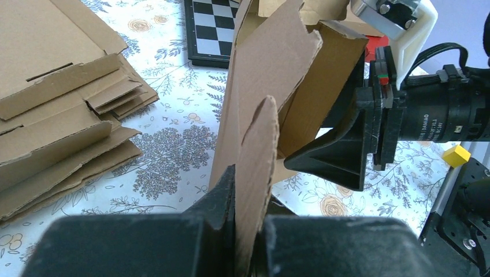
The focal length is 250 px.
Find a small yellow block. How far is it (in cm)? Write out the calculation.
Position in the image: (456, 154)
Edges: (448, 164), (464, 148)
Span in pixels = √((464 - 448)² + (164 - 148)²) = 23 px
True span ≈ 3.6 cm
Distance = focal length · true span / span in pixels = 250 · 3.6 / 23 = 39.1 cm
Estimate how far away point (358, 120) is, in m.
0.19
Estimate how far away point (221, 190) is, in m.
0.10
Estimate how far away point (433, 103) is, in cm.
18.8
